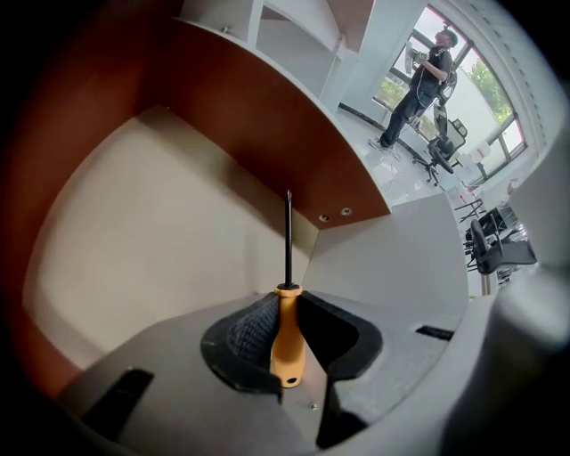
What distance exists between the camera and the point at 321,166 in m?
0.109

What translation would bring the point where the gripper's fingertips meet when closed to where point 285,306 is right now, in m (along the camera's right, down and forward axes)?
(-0.008, 0.012, -0.012)

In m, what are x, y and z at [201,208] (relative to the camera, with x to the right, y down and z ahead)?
(-0.079, -0.016, 0.115)

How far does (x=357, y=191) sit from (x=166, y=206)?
17.5 cm

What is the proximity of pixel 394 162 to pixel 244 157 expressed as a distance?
6.558ft

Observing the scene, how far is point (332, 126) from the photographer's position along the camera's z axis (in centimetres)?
7.8

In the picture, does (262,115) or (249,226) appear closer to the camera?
(262,115)

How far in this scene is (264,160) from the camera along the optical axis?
0.128 metres

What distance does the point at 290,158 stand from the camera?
115 mm

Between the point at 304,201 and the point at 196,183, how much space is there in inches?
4.65

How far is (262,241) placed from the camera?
0.145 m

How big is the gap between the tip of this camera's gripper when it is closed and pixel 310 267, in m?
0.066

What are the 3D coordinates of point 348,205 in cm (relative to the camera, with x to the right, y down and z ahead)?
(6.6, -2.1, 13.3)

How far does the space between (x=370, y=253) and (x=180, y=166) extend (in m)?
0.203

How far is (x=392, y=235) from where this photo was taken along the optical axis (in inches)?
4.15

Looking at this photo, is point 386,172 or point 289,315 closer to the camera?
point 289,315

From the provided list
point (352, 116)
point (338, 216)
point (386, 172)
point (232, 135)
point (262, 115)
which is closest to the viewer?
point (262, 115)

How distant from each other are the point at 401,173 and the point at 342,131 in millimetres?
1890

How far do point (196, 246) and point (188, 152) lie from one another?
0.096 m

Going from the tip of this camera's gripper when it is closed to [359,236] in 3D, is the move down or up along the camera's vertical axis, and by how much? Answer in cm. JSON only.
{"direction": "up", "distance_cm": 4.1}

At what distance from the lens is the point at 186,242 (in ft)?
0.340

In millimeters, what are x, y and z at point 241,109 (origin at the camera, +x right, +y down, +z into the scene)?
(-36, -95, 88)

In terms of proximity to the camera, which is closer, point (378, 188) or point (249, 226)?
point (378, 188)

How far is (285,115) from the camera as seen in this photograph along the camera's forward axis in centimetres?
8.3

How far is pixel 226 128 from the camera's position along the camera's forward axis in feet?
0.351

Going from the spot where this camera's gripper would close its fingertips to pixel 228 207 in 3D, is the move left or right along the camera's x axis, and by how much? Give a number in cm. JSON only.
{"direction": "left", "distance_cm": 6.6}

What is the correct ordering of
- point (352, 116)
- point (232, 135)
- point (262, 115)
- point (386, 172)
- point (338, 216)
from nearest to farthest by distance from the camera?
point (262, 115), point (232, 135), point (338, 216), point (386, 172), point (352, 116)
